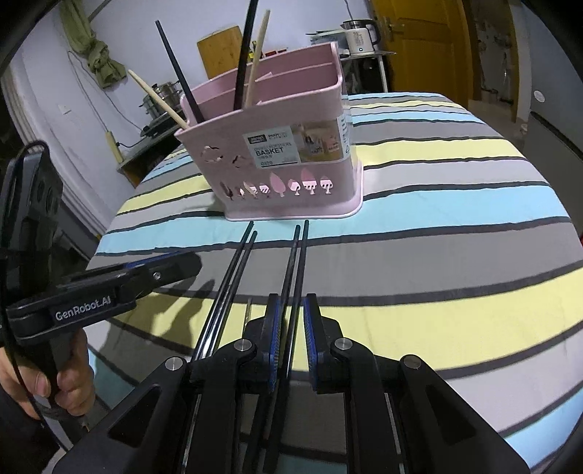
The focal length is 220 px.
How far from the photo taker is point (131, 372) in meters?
0.149

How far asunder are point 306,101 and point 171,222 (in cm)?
23.7

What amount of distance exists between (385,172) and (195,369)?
22.6cm

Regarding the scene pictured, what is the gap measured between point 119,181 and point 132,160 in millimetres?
166

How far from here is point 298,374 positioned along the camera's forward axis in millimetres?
122

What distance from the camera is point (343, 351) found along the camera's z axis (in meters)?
0.074

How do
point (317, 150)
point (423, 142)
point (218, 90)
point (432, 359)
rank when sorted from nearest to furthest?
1. point (432, 359)
2. point (317, 150)
3. point (218, 90)
4. point (423, 142)

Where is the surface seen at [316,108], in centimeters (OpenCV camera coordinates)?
(1.6, -8.5, 12.2)

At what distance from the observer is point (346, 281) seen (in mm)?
151

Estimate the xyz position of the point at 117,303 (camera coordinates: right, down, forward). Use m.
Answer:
(-0.082, 0.028, 0.080)

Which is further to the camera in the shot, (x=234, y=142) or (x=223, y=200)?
(x=223, y=200)

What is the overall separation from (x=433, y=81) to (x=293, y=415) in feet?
6.216

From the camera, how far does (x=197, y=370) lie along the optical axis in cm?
6.6

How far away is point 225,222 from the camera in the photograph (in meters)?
0.233

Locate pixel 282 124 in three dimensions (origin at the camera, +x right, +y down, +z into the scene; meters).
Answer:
(-0.005, -0.081, 0.136)

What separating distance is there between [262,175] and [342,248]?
0.088 metres

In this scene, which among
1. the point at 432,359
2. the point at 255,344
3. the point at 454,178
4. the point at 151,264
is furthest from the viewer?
the point at 454,178

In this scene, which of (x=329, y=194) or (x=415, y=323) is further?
(x=329, y=194)

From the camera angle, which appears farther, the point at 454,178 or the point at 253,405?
the point at 454,178

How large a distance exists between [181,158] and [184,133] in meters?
0.325

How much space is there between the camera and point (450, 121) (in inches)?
9.16

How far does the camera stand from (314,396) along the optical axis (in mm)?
110

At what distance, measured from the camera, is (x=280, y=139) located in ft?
0.482
